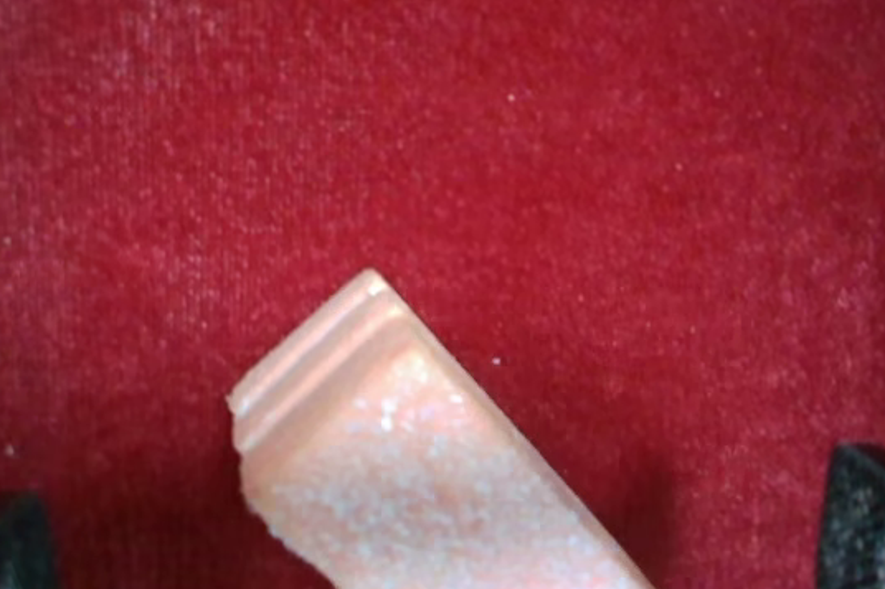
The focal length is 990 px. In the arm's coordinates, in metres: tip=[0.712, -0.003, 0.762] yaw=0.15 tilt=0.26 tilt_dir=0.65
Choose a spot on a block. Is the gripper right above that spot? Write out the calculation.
Block: pixel (403, 477)
Spot straight below the gripper: (470, 522)
Gap right in the picture: about -0.009 m
Gap up in the picture: about 0.008 m
Picture right, in the arm's axes = (cos(yaw), sin(yaw)) = (cos(0.15), sin(0.15)) = (0.989, 0.149)
Picture up, in the arm's axes = (-sin(yaw), cos(yaw)) = (-0.149, 0.989)
Move = gap right * picture right + gap up * picture up = -0.009 * (0.989, 0.149) + 0.008 * (-0.149, 0.989) = (-0.010, 0.007) m
New position = tip + move = (0.712, -0.003) + (-0.010, 0.007) = (0.702, 0.004) m
Distance to move = sqrt((-0.010)^2 + 0.007^2) = 0.012 m
Lined up (within 0.02 m)? 0.012 < 0.02, so yes
